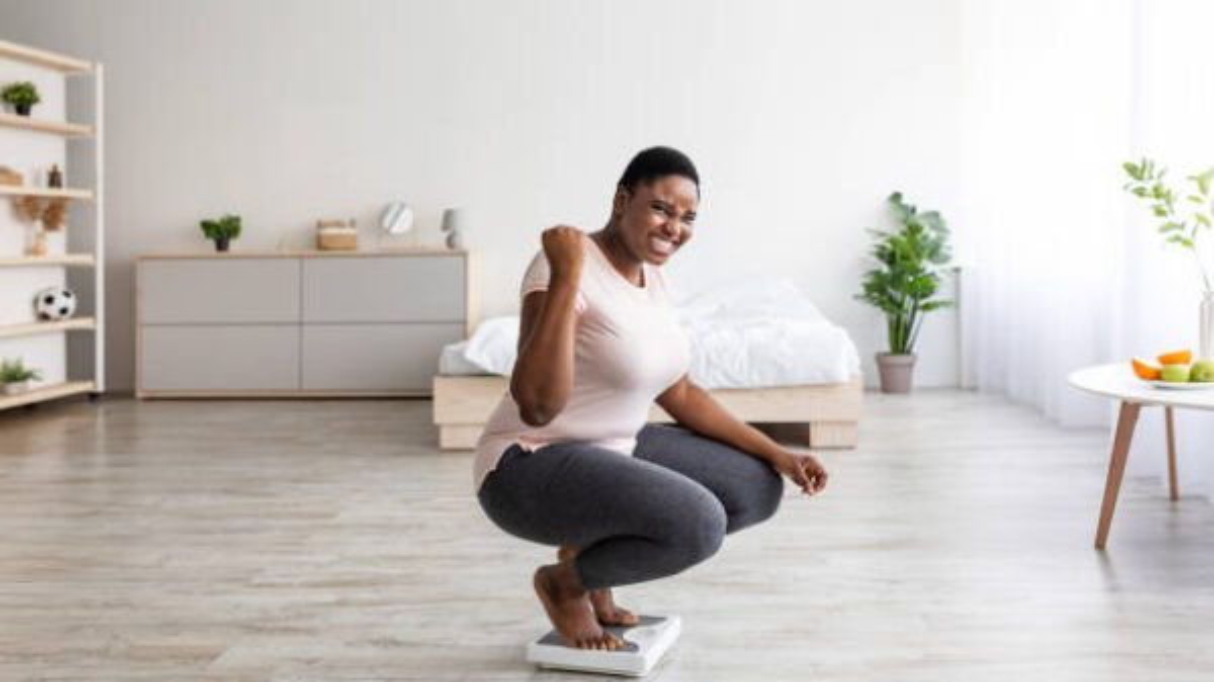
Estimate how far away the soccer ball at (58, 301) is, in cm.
600.0
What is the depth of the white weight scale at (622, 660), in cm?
217.8
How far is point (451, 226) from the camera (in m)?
6.504
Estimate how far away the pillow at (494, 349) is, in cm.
462.1
